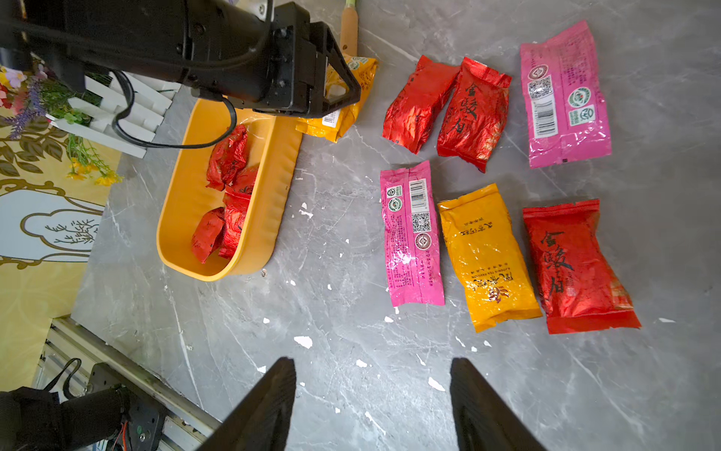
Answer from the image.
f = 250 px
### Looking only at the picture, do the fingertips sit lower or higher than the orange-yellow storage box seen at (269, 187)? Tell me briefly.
In the picture, the fingertips appear lower than the orange-yellow storage box seen at (269, 187).

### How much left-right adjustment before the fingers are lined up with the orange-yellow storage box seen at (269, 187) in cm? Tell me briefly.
For the orange-yellow storage box seen at (269, 187): 12.3 centimetres to the left.

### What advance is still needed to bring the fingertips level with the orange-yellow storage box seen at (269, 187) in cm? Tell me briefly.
23.2 centimetres or so.

